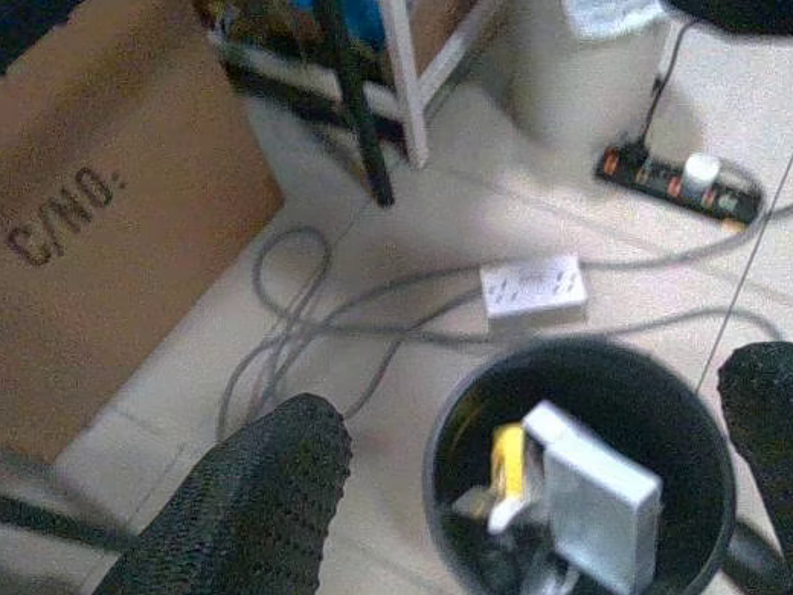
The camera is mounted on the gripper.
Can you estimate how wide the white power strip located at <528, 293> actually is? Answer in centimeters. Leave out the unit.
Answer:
8.8
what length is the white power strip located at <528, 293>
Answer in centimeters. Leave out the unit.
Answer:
13.0
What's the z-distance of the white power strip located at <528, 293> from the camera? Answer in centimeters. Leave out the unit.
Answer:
79.4
